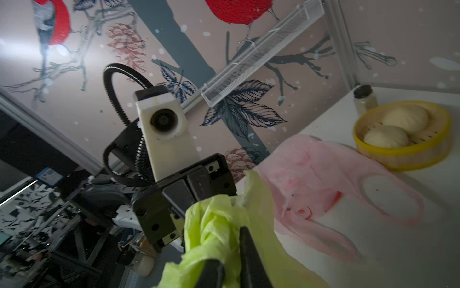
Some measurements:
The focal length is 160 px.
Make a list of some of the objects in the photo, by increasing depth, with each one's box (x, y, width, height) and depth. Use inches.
white steamed bun: [382, 105, 47, 30], 14.5 in
white steamed bun: [363, 125, 46, 23], 14.5 in
pink plastic bag: [255, 134, 168, 127], 19.4 in

